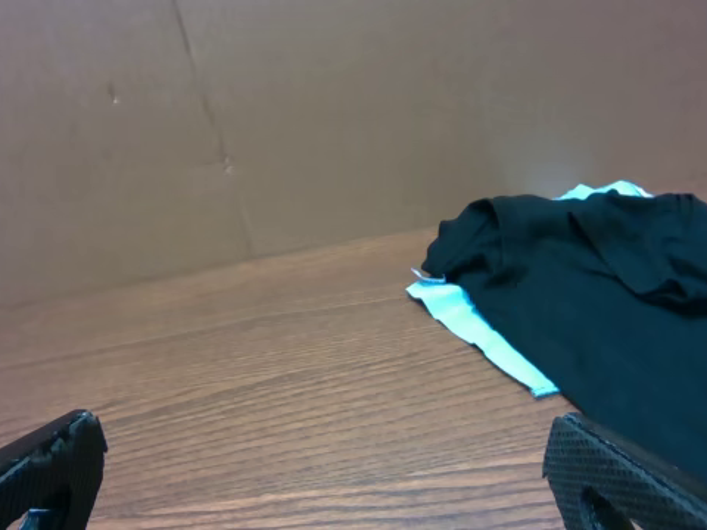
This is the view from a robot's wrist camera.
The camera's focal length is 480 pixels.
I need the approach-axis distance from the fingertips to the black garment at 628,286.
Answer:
25.9 centimetres
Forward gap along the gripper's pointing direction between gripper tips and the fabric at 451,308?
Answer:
31.3 centimetres
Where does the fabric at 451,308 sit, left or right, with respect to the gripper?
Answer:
right
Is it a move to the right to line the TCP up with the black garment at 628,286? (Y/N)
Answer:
Y
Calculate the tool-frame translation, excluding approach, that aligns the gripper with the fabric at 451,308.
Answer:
11.5 centimetres to the right and 15.0 centimetres down
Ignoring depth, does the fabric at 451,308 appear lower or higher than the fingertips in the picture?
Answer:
higher
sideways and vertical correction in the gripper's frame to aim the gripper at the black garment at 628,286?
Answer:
23.6 centimetres to the right and 9.9 centimetres down
